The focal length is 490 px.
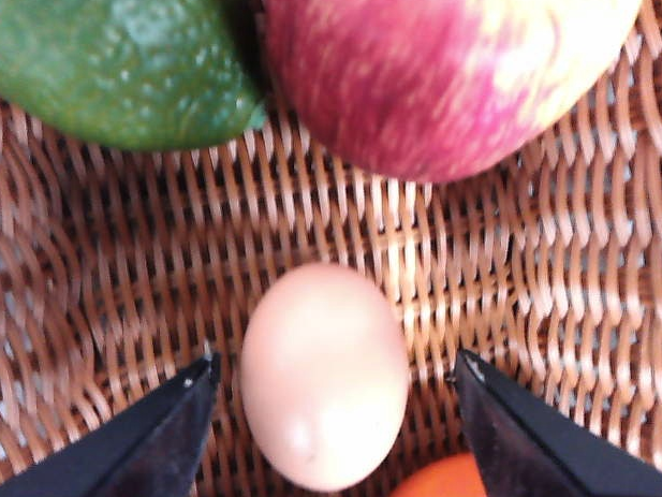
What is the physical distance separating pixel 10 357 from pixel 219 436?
0.063 meters

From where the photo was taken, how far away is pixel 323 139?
0.339ft

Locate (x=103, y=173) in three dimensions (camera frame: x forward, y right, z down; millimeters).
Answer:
(137, -63, -21)

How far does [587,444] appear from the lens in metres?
0.081

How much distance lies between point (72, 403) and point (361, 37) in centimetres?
12.2

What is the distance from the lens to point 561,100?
0.086 metres

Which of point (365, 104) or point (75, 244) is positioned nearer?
point (365, 104)

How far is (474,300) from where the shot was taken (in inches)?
6.05

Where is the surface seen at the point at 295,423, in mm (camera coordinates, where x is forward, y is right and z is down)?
(113, -8, 40)

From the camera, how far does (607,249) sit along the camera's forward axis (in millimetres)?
125

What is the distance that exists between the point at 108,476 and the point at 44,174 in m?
0.090

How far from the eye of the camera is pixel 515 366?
158 millimetres

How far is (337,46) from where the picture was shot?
7.8 cm

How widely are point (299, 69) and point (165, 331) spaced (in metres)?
0.092

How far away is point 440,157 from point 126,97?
61 mm

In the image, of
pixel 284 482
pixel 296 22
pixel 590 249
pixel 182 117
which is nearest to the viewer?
pixel 296 22

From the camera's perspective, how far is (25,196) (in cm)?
12.8

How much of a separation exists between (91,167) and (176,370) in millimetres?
63

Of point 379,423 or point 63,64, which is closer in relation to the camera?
point 63,64

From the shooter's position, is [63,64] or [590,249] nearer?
[63,64]

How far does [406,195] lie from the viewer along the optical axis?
146mm

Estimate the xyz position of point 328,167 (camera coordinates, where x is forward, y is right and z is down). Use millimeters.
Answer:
(144, -1, -24)

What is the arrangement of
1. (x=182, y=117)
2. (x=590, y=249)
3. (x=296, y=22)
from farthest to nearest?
(x=590, y=249) > (x=182, y=117) > (x=296, y=22)
